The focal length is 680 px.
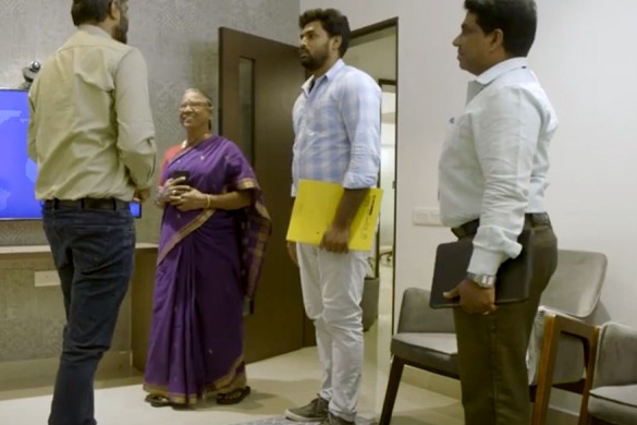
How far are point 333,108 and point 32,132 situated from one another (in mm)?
1012

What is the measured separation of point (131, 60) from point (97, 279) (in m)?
0.65

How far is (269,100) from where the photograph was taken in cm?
395

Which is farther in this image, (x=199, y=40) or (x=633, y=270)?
(x=199, y=40)

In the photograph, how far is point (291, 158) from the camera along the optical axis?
4.11 meters

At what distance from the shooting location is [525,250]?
1.59m

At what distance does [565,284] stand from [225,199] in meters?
1.45

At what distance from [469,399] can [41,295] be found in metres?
2.60

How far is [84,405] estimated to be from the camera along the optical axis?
2.00 m

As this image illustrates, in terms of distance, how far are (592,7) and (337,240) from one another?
136 centimetres

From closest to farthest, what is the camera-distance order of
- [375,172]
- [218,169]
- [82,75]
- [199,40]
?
1. [82,75]
2. [375,172]
3. [218,169]
4. [199,40]

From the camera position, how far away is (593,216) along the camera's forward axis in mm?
2627

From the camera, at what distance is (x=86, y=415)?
2.21m

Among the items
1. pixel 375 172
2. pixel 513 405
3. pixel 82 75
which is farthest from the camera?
pixel 375 172

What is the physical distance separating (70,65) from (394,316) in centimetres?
220

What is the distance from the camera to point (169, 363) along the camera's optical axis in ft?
9.75

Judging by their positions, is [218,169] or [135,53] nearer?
[135,53]

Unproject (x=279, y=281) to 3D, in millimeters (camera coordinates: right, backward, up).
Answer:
(-233, -4038, -410)

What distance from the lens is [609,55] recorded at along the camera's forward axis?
257 cm

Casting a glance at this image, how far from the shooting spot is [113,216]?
2000 mm

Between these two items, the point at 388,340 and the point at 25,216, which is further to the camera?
the point at 388,340

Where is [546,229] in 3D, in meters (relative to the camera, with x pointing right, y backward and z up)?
(0.56, -1.68, -0.04)

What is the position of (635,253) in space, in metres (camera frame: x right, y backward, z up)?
(1.15, -2.48, -0.15)
